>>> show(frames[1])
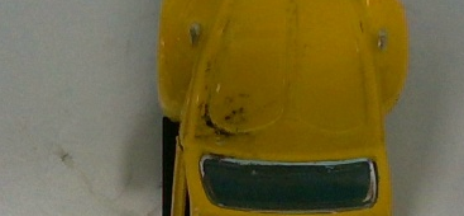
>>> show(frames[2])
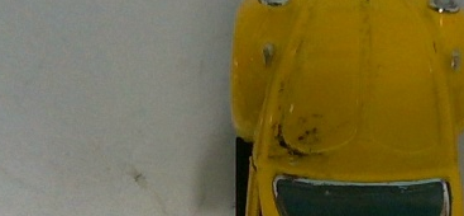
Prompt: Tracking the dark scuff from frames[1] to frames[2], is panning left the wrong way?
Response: yes

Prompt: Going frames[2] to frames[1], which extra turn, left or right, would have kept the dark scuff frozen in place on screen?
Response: left

